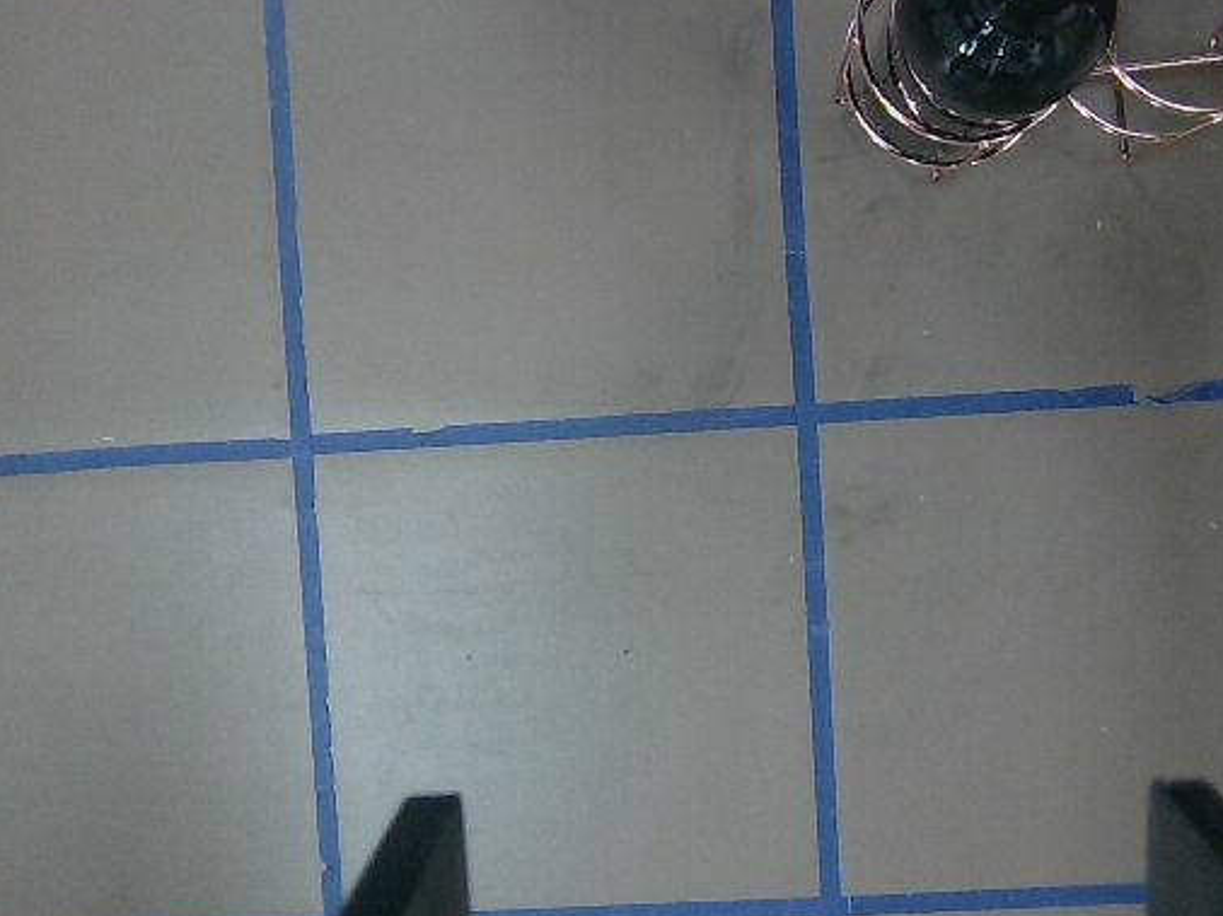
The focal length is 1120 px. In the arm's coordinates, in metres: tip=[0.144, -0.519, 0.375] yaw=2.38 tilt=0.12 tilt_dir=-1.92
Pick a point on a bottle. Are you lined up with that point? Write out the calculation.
Bottle: at (1009, 1)
Where the gripper would land: (784, 534)
Gap right in the image ≈ 0.069 m
Gap up in the image ≈ 0.180 m
Image right, in the arm's axes = (cos(yaw), sin(yaw)) = (cos(2.38), sin(2.38)) = (-0.724, 0.690)
Image up, in the arm's axes = (-sin(yaw), cos(yaw)) = (-0.690, -0.724)
Move = gap right × image right + gap up × image up = 0.069 × (-0.724, 0.690) + 0.180 × (-0.690, -0.724) = (-0.174, -0.083) m
New position = tip + move = (0.144, -0.519) + (-0.174, -0.083) = (-0.030, -0.602) m
Length of the move = √((-0.174)² + (-0.083)²) = 0.193 m
Lined up (within 0.02 m)? 0.193 ≥ 0.02, so no
